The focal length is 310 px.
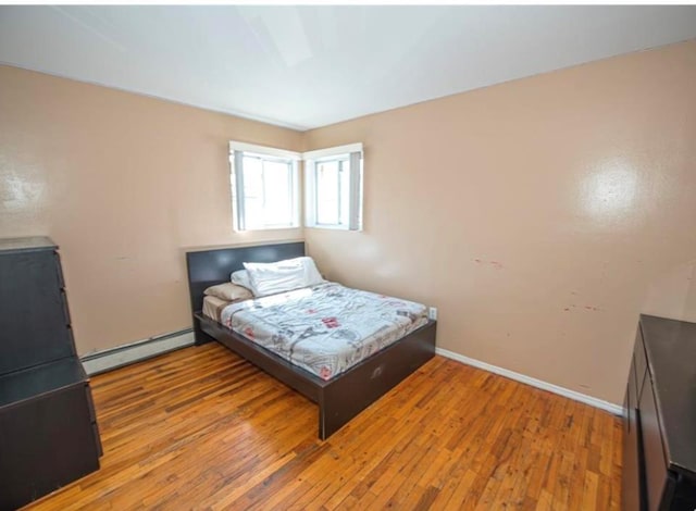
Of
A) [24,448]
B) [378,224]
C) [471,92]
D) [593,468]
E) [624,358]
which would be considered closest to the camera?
[24,448]

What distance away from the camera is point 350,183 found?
11.3ft

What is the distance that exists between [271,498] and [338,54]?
257cm

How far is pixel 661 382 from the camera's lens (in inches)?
47.3

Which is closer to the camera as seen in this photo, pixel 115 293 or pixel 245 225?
pixel 115 293

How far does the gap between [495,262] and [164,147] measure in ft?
10.3

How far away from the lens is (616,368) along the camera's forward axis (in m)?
2.13

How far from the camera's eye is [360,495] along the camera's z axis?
153cm

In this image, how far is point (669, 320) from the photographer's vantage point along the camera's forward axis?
6.23 ft

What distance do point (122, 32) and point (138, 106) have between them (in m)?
1.02

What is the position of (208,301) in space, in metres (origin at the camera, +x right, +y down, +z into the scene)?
(-1.39, 0.46, 3.04)

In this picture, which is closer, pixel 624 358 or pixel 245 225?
pixel 624 358

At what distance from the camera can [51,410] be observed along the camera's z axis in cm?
149

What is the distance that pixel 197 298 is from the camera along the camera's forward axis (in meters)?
3.15

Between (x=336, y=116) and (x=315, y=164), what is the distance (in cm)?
73

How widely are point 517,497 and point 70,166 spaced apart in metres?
3.64

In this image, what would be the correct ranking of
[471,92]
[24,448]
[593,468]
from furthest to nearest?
[471,92] → [593,468] → [24,448]

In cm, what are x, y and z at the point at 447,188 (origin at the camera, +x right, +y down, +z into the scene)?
(90, -61, 278)

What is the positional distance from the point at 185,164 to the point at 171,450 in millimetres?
2415

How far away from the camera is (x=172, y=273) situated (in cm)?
300

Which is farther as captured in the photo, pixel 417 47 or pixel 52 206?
pixel 52 206

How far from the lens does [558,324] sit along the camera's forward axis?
2326mm

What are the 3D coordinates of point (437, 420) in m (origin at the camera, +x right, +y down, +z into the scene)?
(0.61, 1.11, 2.07)
